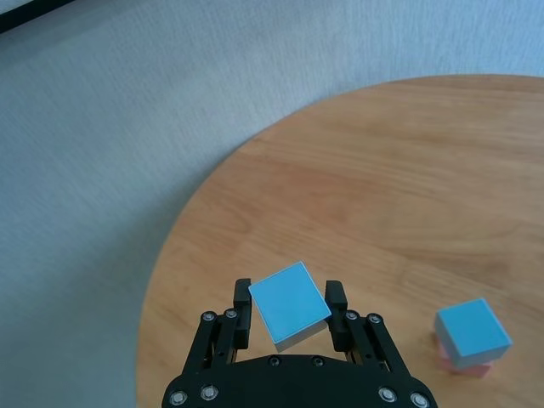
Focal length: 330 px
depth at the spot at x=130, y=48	36 cm.
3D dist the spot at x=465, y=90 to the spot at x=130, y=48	41 cm.
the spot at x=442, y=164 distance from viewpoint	37 cm.
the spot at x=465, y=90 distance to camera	43 cm.
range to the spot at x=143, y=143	43 cm.
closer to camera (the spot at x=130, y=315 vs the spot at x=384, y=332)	The spot at x=384, y=332.
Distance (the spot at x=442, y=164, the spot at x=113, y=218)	43 cm.
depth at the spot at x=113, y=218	47 cm.
